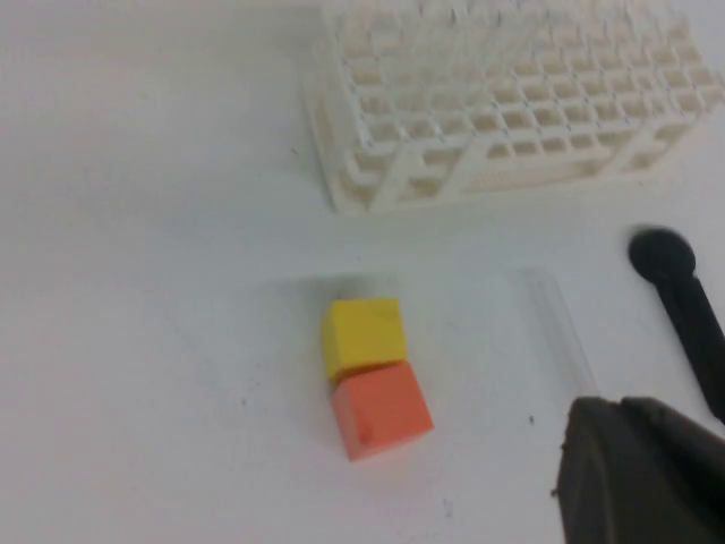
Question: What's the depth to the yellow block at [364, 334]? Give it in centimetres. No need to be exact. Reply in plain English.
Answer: From the viewpoint of this photo, the yellow block at [364, 334] is 35 cm away.

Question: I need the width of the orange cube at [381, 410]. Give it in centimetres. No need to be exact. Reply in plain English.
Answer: The real width of the orange cube at [381, 410] is roughly 5 cm.

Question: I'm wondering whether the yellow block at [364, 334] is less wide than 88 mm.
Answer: yes

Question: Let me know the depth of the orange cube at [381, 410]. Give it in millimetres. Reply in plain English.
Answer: Relative to the camera, the orange cube at [381, 410] sits at a depth of 331 mm.

